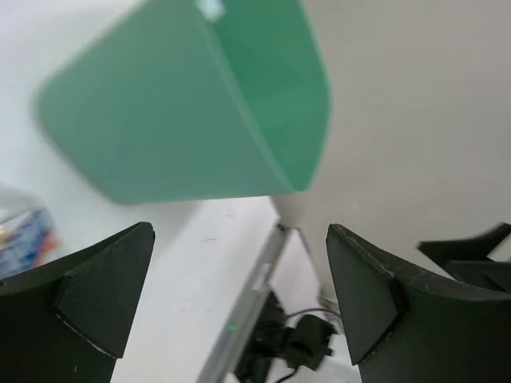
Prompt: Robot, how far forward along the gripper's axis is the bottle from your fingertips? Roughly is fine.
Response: ~54 mm

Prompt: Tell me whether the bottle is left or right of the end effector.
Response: left

